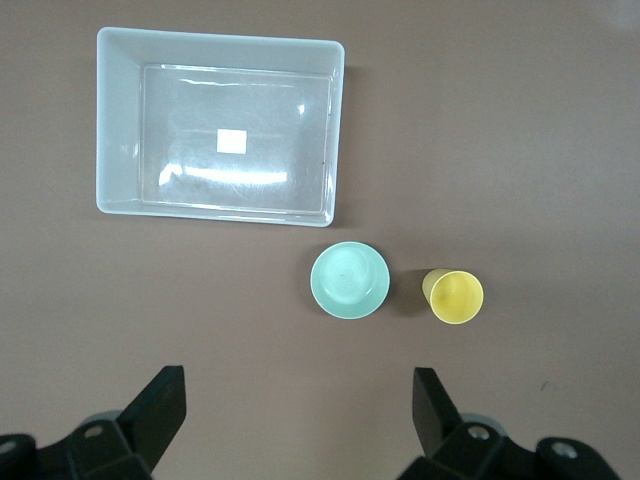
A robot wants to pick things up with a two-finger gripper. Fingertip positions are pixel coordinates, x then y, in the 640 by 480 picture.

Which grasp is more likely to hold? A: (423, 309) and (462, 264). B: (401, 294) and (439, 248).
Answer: A

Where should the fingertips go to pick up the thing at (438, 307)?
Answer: [[432, 317], [469, 269]]

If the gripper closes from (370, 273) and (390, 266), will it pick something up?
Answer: Yes

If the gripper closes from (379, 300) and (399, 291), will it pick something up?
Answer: No

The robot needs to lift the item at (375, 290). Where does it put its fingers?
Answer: [[369, 270], [390, 263]]

